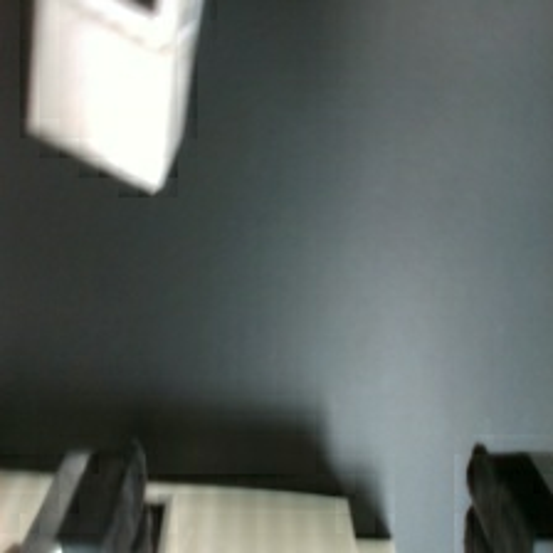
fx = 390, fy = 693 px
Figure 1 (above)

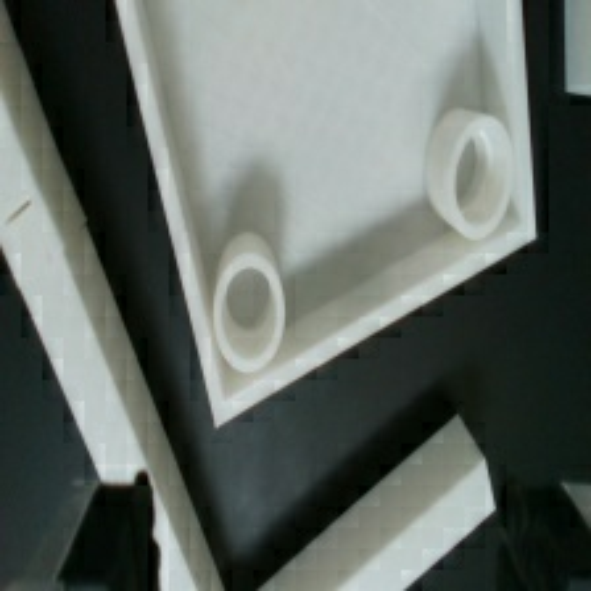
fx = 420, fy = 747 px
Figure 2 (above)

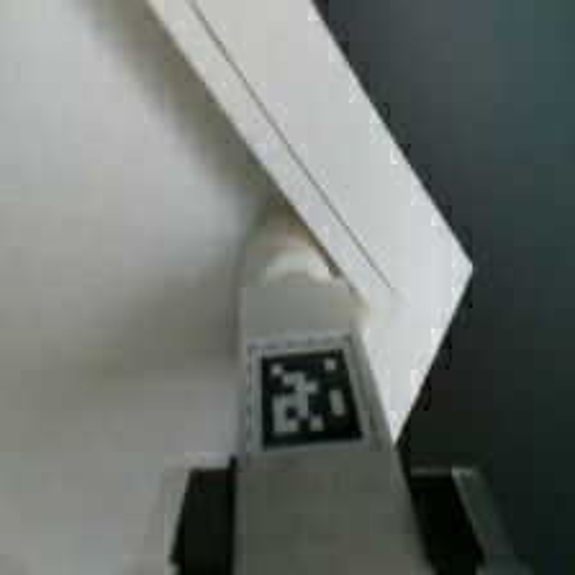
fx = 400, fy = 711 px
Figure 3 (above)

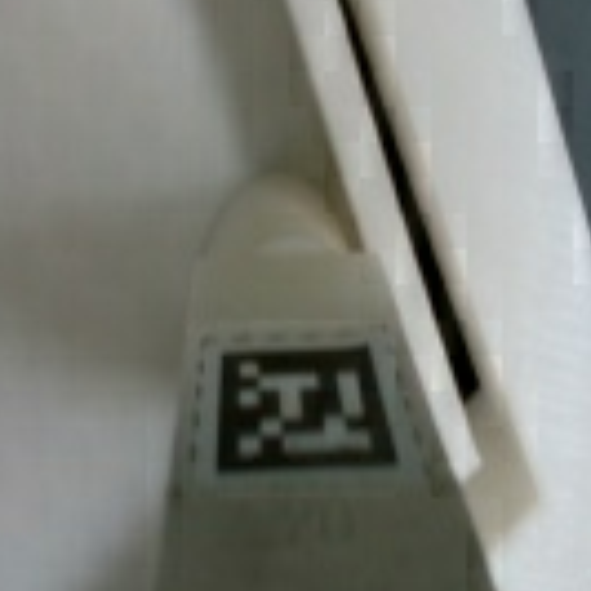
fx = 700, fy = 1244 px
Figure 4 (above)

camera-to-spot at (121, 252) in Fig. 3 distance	14.2cm
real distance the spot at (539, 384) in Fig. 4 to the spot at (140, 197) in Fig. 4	7.6cm
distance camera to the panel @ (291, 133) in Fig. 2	20.6cm
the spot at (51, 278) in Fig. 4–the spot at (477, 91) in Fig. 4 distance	8.2cm
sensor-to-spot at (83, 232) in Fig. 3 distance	13.8cm
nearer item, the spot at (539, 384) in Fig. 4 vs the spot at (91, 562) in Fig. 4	The spot at (539, 384) in Fig. 4
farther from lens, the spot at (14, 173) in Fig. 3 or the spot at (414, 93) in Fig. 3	The spot at (414, 93) in Fig. 3
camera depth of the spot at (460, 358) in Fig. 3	18.0cm
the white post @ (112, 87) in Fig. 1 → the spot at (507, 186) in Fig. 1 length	13.4cm
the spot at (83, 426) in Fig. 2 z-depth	18.8cm
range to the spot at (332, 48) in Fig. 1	12.7cm
